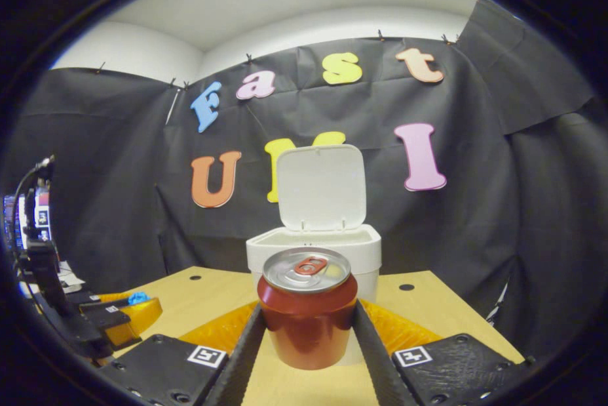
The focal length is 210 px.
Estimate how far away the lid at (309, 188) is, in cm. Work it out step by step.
Real size: about 19.3 cm
Edges: (278, 190), (365, 185)
Apparent size = sqrt((365 - 278)^2 + (190 - 185)^2) = 87 px
Distance from the camera = focal length * real size / apparent size = 210 * 19.3 / 87 = 46.6 cm
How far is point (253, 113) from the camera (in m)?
0.909
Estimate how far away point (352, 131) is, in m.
0.794
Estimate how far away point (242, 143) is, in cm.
92.1
